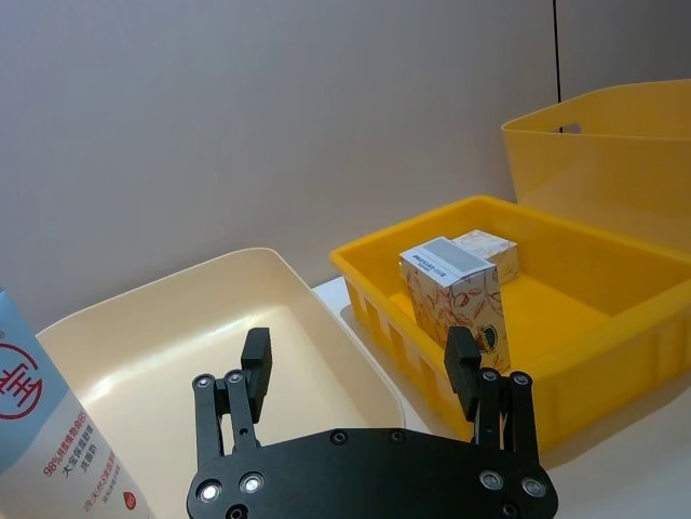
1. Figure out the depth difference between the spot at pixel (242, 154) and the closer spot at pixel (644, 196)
The spot at pixel (242, 154) is farther by 7.5cm.
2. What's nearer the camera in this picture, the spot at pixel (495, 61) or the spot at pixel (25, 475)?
The spot at pixel (25, 475) sits closer.
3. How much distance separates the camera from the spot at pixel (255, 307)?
About 46.9cm.
